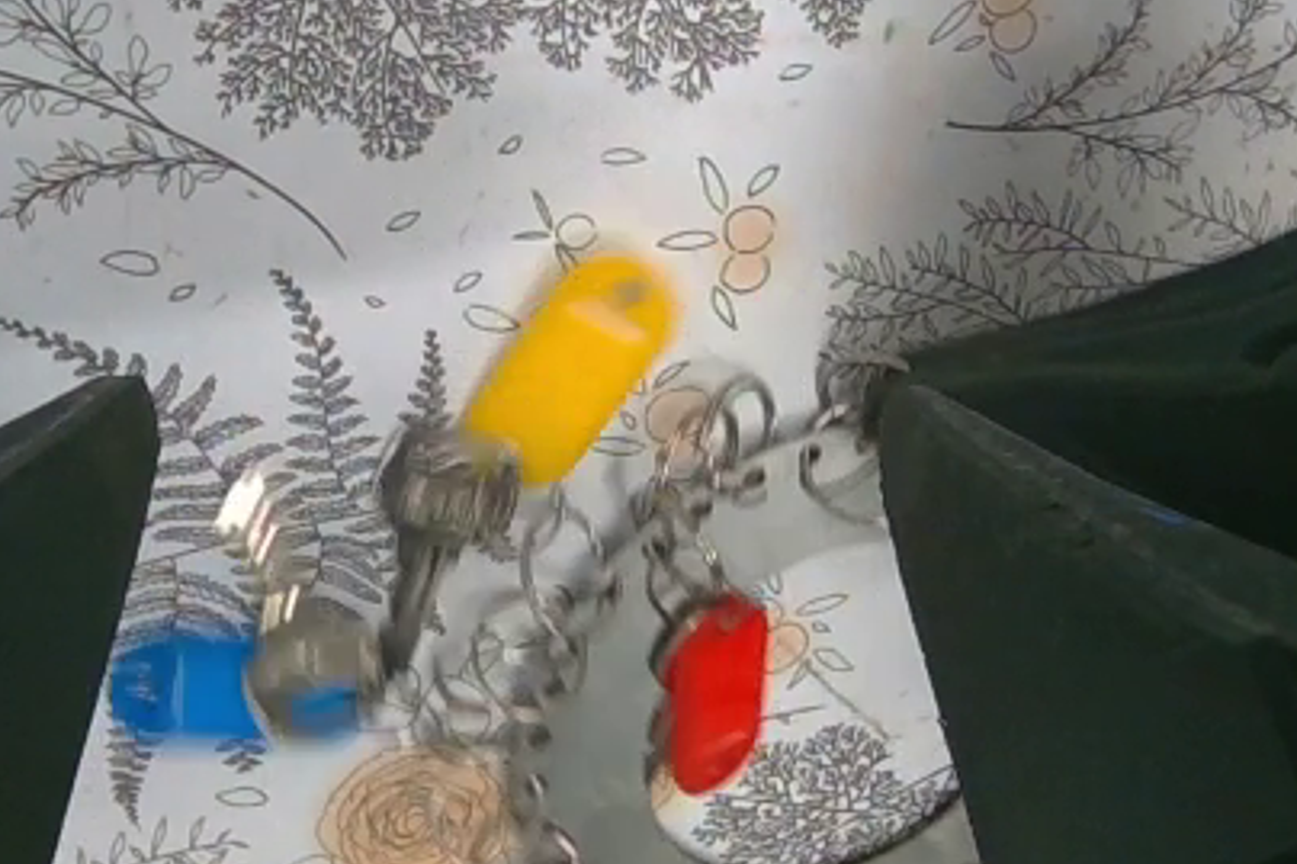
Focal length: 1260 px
Moving the yellow key seen at (589, 345) toward the red key seen at (717, 660): up or down, as seen in the picture?
=> down
If the fingers spread to 2 inches, is the yellow key seen at (589, 345) narrow enough for them?
=> yes
Based on the photo, is the red key seen at (717, 660) too wide to grip with fingers that open to 0.36 inches?
=> yes
